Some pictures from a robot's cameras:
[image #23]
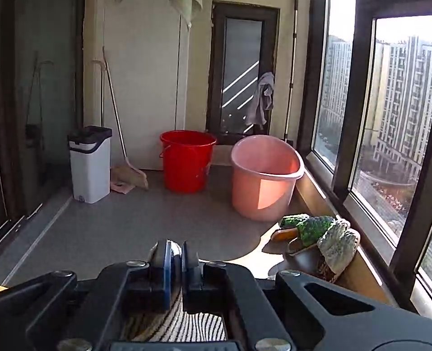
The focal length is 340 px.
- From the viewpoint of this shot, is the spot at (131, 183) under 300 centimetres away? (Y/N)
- Y
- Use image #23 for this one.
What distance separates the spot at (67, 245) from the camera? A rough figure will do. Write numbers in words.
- One hundred forty-two centimetres
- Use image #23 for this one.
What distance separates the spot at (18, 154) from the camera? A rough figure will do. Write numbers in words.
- One hundred thirty-four centimetres
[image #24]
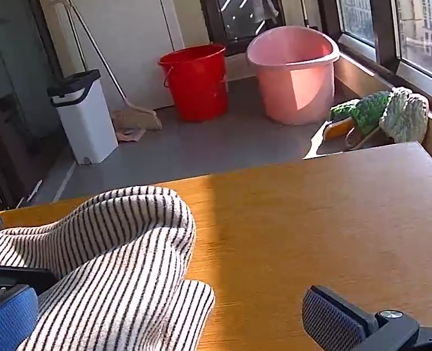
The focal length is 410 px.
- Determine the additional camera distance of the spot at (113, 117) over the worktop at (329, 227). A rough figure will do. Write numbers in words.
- One hundred seventy-four centimetres
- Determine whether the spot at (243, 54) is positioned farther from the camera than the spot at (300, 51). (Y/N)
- Y
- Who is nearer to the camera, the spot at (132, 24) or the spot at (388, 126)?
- The spot at (388, 126)
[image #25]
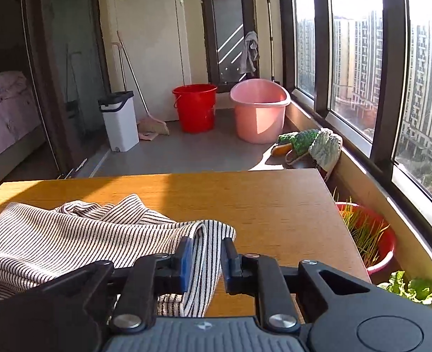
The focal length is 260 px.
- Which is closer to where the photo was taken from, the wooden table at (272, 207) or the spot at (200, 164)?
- The wooden table at (272, 207)
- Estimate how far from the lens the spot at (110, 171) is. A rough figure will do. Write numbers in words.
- One hundred fifty-six centimetres
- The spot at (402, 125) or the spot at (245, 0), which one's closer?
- The spot at (402, 125)
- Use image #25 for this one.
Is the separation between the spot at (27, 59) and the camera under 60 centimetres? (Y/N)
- N
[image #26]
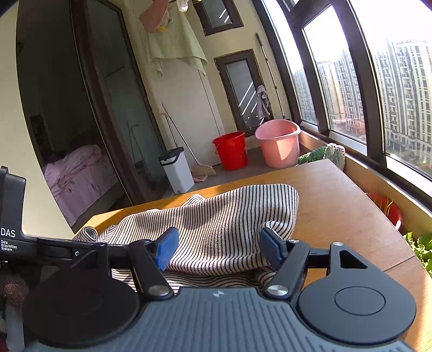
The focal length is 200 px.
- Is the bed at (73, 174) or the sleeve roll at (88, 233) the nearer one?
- The sleeve roll
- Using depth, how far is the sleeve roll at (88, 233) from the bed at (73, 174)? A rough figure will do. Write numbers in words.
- One hundred fifty-seven centimetres
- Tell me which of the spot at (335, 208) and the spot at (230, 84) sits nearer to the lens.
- The spot at (335, 208)
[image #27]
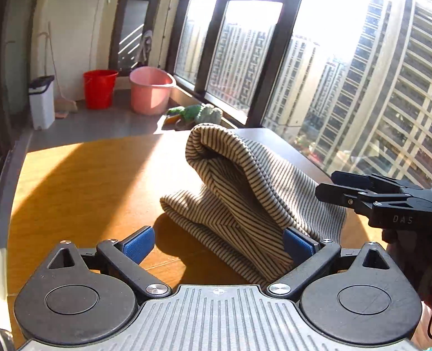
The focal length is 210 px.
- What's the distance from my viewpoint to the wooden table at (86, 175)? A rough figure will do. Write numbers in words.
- Twenty-seven centimetres
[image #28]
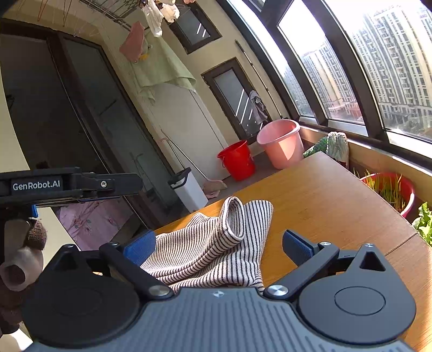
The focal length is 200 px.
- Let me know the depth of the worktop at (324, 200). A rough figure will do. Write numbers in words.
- Twenty-three centimetres
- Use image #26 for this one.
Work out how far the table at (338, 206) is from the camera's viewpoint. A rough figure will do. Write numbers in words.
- Twenty-two centimetres
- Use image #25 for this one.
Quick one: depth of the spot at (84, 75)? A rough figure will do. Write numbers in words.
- One hundred eighty-six centimetres
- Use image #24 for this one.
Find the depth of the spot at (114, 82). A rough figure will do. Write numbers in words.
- Two hundred centimetres
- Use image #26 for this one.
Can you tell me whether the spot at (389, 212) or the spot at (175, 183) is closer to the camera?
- The spot at (389, 212)
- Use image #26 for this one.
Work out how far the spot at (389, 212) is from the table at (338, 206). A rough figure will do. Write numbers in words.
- Sixty-eight centimetres
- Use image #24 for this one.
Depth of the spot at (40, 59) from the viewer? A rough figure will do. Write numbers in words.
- Two hundred five centimetres
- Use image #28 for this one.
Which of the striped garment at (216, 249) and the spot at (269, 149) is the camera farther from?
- The spot at (269, 149)
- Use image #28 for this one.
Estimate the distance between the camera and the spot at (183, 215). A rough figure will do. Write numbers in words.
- One hundred ninety-four centimetres
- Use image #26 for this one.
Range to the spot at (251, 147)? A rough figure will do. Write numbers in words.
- Two hundred twenty-nine centimetres
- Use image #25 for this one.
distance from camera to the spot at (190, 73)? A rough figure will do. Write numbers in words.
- Two hundred twelve centimetres
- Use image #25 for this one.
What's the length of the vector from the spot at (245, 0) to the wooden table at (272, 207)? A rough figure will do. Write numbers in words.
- Two hundred thirteen centimetres
